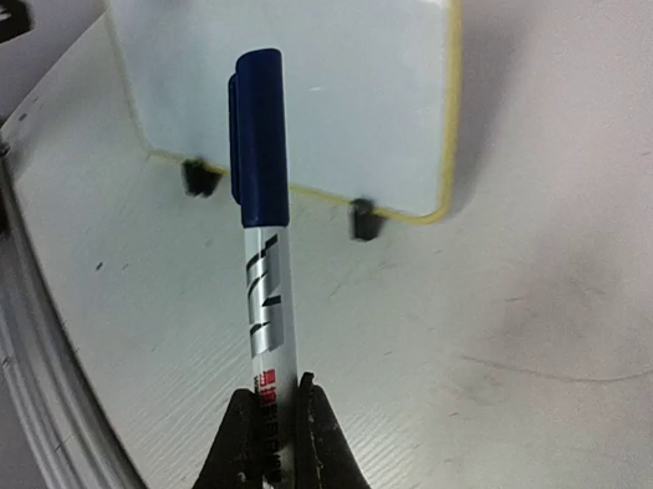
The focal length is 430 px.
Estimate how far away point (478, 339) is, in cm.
25.1
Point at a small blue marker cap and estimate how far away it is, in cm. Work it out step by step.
Pixel: (258, 146)
Edge pixels: (253, 52), (261, 226)
Apparent size = sqrt((261 - 253)**2 + (226 - 52)**2) = 174 px
True size ~ 4.1 cm
Depth = focal length * true size / apparent size = 430 * 4.1 / 174 = 10.1 cm
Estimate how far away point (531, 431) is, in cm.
21.0
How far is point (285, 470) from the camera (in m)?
0.08
